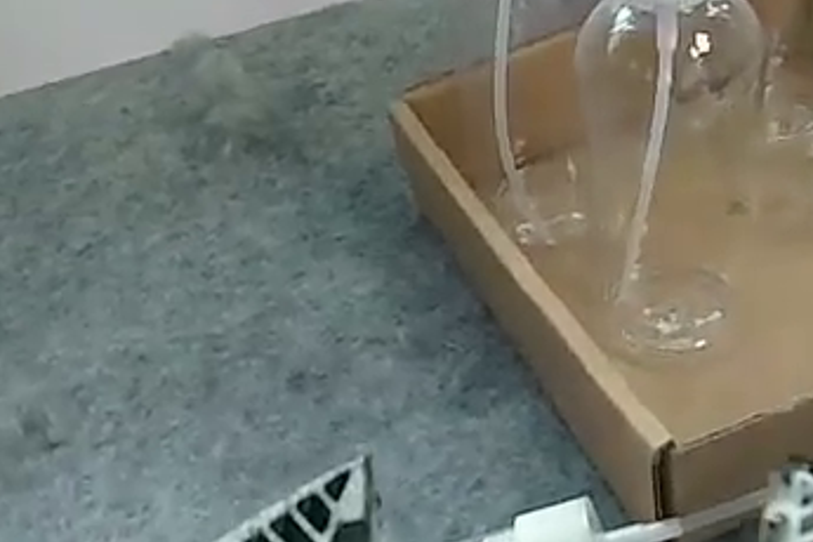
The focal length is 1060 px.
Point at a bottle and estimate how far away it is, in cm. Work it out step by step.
Pixel: (670, 45)
Edges: (576, 61), (762, 61)
Apparent size = 762 − 576 = 186 px
Real size ≈ 3.9 cm
Distance from the camera = focal length × real size / apparent size = 1060 × 3.9 / 186 = 22.2 cm
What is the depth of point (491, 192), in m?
0.33
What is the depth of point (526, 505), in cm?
25.6
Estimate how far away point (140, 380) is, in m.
0.31
